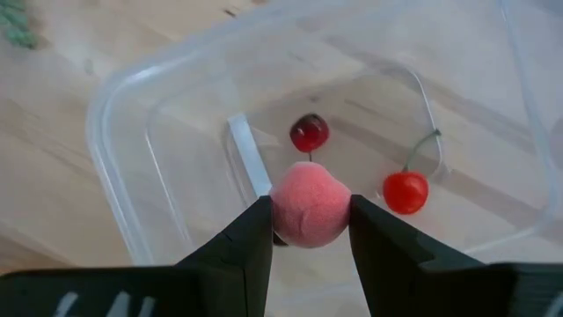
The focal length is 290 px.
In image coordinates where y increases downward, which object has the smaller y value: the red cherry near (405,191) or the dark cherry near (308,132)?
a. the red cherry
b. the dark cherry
b
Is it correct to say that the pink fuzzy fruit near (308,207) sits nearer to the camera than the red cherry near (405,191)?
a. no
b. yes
b
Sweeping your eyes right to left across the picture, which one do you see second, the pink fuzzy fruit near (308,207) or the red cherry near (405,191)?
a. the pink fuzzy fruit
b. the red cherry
a
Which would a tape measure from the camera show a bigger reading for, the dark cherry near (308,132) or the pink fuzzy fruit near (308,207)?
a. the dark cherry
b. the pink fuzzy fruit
a
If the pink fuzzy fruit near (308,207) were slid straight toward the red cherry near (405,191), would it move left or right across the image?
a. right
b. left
a
